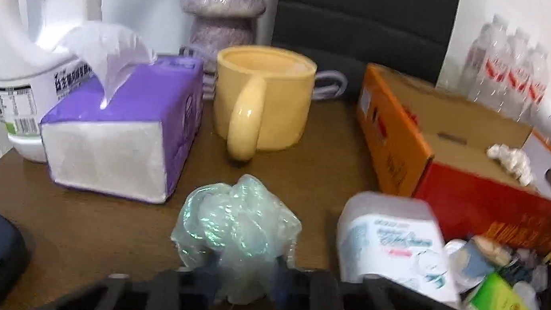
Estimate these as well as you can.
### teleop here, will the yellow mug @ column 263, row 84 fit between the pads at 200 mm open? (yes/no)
Yes.

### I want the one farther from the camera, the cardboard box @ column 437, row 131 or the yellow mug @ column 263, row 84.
It's the cardboard box.

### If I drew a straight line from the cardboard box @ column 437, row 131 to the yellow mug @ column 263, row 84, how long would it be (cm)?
Roughly 26.5 cm.

